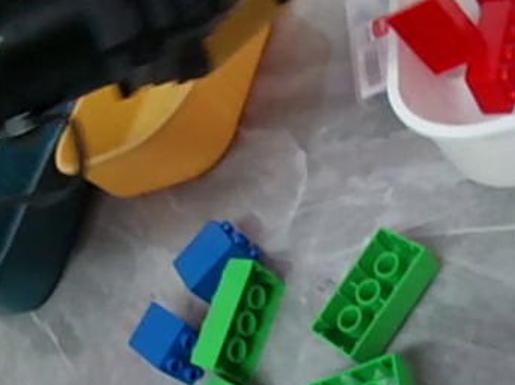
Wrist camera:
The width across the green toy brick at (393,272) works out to 37mm.
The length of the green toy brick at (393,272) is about 63mm.
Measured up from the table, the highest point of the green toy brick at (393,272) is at 23mm.
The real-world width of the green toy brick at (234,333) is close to 37mm.
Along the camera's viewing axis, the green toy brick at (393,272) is 309mm out.
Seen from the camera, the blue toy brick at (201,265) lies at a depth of 369mm.
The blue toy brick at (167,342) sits 354mm from the camera.
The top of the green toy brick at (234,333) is 31mm above the table.
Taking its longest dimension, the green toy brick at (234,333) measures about 65mm.
